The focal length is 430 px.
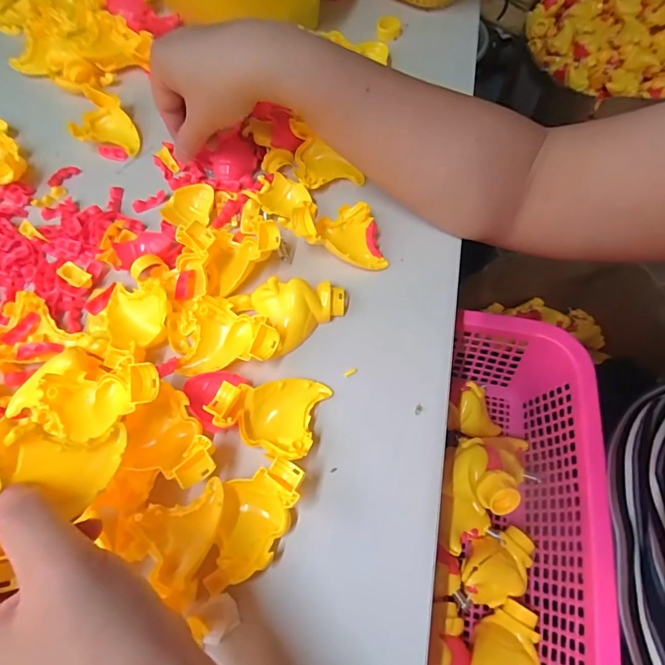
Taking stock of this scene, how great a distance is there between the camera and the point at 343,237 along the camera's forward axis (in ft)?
1.11

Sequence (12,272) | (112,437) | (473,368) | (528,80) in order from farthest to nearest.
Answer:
(528,80)
(473,368)
(12,272)
(112,437)

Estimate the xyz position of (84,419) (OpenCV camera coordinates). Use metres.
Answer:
(-0.146, 0.052, 0.251)

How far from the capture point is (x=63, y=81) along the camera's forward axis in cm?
42.6

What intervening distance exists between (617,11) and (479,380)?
1.06 meters

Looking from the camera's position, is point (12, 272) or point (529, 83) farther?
point (529, 83)

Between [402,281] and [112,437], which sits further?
[402,281]

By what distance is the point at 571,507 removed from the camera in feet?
1.11

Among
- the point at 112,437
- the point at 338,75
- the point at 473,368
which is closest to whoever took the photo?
the point at 112,437

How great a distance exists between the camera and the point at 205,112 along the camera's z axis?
0.30 m

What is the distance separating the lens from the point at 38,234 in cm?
35.2

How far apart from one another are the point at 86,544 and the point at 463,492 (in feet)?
0.89

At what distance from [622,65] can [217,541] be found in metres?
1.21

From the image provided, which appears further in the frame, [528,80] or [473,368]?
[528,80]

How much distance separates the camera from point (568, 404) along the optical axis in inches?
14.50

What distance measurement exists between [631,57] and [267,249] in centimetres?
107.8

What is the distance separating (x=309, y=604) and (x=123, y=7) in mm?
620

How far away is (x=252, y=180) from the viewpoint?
365 mm

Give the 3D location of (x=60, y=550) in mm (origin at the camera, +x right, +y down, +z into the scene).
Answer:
(-101, 81, 158)

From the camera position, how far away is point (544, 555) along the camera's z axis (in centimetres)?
35.7

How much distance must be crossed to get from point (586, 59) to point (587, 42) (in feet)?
0.13

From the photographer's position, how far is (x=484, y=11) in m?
1.52

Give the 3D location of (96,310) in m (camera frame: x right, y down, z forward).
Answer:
(-0.179, -0.017, 0.322)
